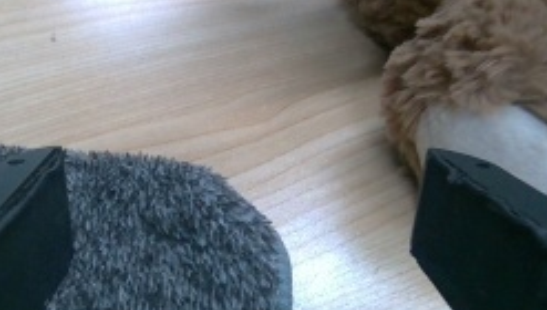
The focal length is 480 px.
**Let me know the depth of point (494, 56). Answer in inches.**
6.7 inches

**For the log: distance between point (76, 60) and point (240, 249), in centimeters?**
13.6 centimeters

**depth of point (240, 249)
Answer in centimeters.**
14.8 centimeters

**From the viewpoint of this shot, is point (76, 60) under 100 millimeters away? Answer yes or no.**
no

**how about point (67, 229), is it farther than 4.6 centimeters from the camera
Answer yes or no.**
yes

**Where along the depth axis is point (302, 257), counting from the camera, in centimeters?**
18.1 centimeters

